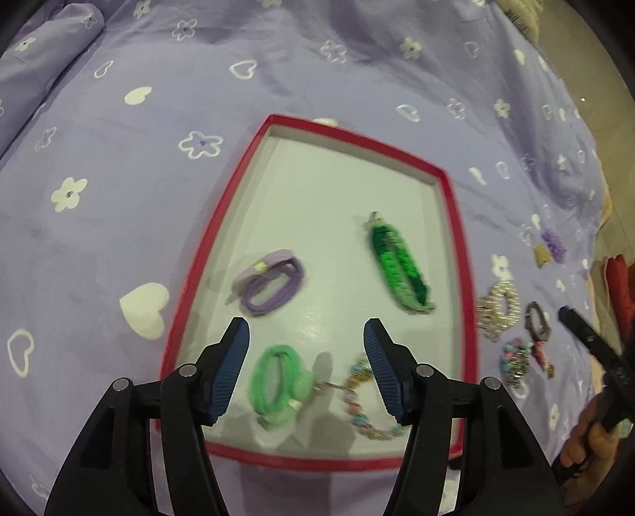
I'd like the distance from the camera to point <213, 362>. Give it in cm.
7.9 cm
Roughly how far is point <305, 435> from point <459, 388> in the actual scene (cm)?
10.8 cm
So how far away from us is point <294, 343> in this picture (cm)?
15.6 cm
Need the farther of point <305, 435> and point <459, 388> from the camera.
point <305, 435>
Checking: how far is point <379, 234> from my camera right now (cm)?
19.7 cm
